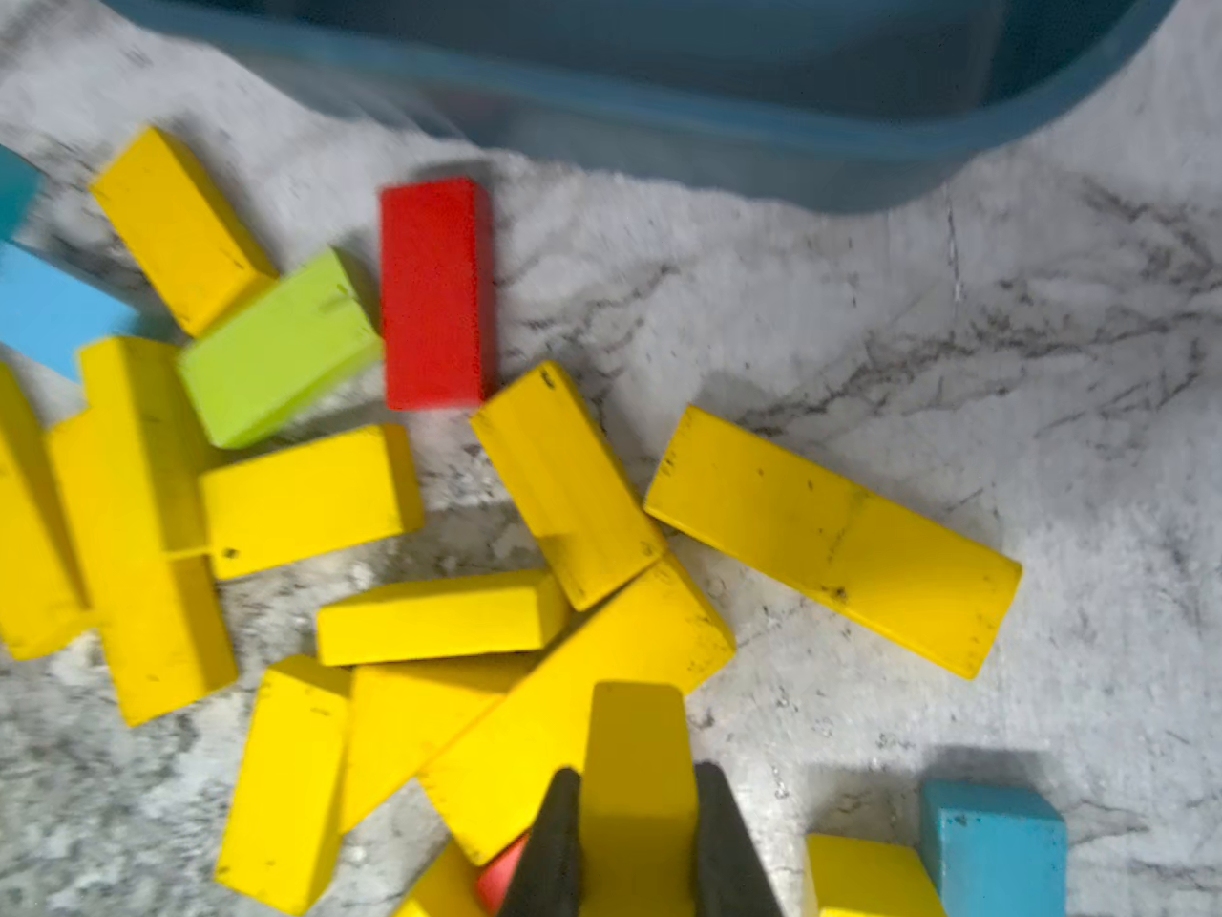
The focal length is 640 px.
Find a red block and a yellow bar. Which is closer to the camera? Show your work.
Red block: at (435, 218), depth ≈ 18.3 cm
Yellow bar: at (913, 581), depth ≈ 16.1 cm
Compare the depths: 16.1 < 18.3
Closer: yellow bar
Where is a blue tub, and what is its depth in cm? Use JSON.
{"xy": [798, 43], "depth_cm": 18.2}
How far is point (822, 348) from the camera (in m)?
0.181
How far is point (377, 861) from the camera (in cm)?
19.6
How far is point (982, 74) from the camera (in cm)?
17.4
